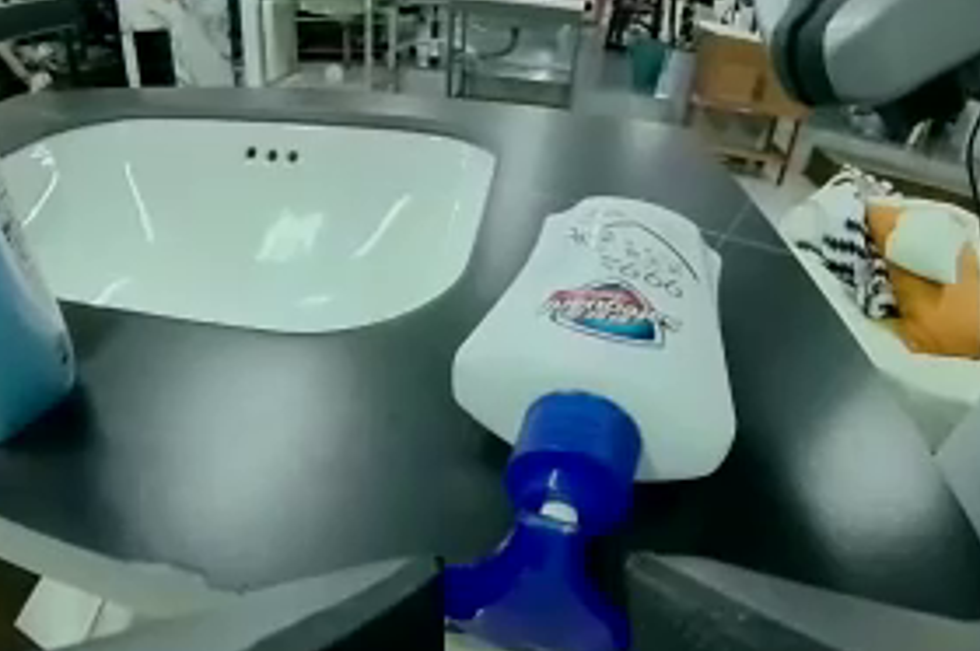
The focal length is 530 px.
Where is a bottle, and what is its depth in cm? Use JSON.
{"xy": [593, 365], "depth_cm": 13.3}
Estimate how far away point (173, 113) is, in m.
0.45
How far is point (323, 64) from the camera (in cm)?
300.4
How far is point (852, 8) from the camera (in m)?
0.10
